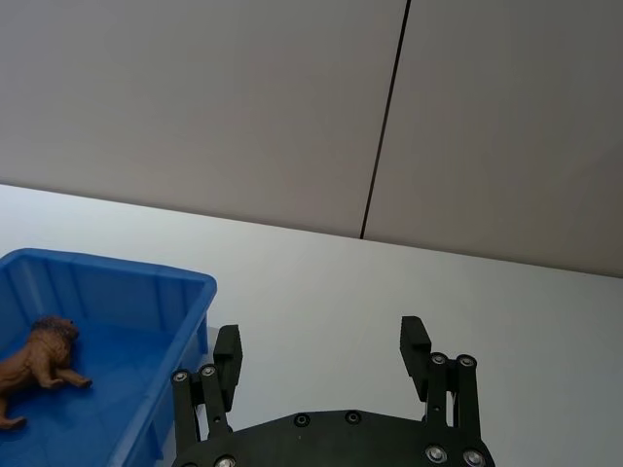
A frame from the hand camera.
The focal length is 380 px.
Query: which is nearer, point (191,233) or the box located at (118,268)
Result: the box located at (118,268)
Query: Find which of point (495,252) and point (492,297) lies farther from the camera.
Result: point (495,252)
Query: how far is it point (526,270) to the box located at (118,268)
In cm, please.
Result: 47.8 centimeters
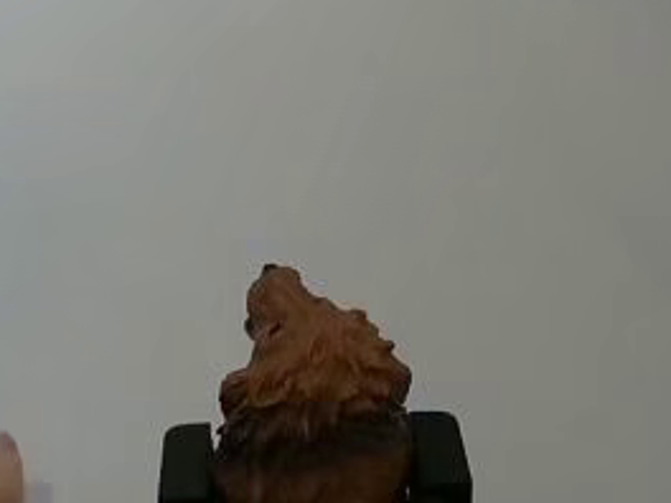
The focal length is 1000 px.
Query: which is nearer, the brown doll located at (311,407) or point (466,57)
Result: the brown doll located at (311,407)
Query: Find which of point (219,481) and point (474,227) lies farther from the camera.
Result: point (474,227)
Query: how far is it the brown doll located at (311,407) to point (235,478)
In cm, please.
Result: 1.6 centimeters
